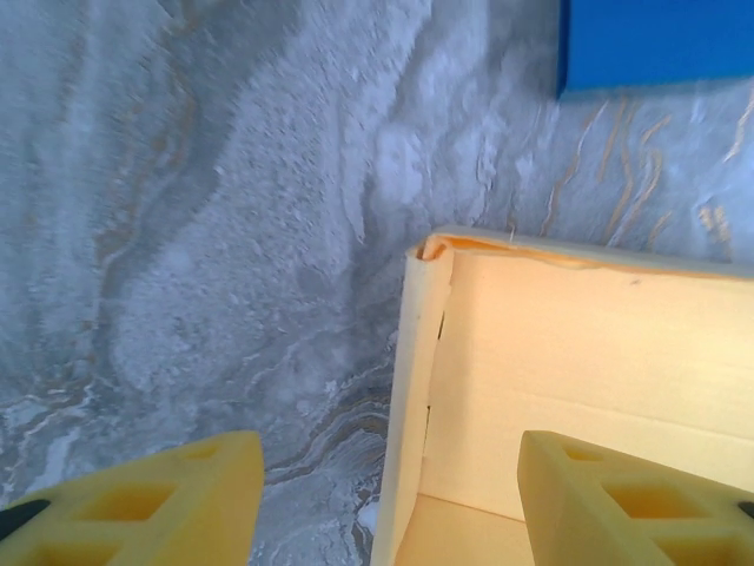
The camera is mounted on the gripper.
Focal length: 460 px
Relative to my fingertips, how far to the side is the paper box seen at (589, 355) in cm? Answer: Right by 6.2 cm
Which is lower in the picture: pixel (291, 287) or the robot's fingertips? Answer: The robot's fingertips
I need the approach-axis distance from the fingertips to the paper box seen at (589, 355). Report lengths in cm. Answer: 5.1 cm
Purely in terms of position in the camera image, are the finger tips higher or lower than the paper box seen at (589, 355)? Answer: Lower
